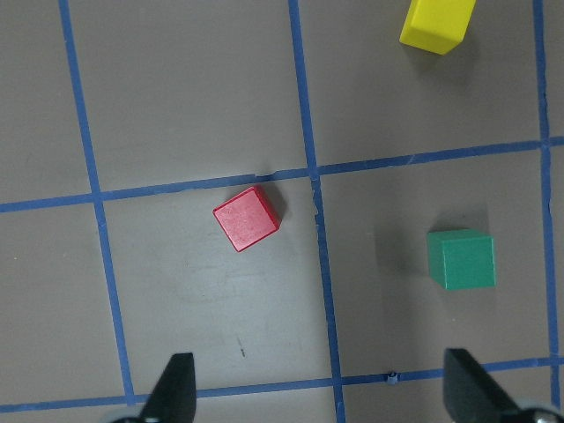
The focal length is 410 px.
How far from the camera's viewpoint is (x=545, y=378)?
0.447 m

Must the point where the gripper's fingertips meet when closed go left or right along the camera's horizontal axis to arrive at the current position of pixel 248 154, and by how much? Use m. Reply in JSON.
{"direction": "left", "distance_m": 0.050}

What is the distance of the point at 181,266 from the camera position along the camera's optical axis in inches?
17.47

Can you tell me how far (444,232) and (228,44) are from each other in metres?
0.294

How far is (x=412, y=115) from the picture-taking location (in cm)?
41.3

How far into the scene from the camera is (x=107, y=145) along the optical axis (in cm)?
42.7

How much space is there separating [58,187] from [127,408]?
263mm

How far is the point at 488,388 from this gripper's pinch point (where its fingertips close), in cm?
6.4

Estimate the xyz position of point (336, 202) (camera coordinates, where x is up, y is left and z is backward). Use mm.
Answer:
(9, -53, -428)

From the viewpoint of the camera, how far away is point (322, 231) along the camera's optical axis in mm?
434

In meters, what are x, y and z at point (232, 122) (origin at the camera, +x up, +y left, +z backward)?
(0.091, 0.055, -0.420)

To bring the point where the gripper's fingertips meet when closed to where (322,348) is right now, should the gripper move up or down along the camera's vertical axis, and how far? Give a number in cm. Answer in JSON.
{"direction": "down", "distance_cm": 9.4}

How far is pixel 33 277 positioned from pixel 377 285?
37.9 cm

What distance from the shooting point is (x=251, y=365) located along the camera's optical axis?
1.500 feet

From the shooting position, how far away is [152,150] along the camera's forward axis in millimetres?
427

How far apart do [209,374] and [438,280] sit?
10.65 inches

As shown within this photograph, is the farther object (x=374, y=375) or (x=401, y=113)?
(x=374, y=375)

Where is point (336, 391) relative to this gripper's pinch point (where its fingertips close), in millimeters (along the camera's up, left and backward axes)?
(-145, -45, -298)

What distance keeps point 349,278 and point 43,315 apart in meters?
0.344

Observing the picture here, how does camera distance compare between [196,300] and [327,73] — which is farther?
[196,300]

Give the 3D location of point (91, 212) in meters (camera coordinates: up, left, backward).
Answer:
(-0.002, 0.209, -0.438)

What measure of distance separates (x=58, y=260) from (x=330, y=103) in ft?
1.110

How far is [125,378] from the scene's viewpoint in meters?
0.464

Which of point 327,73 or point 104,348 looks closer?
point 327,73

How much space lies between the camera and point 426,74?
0.407m
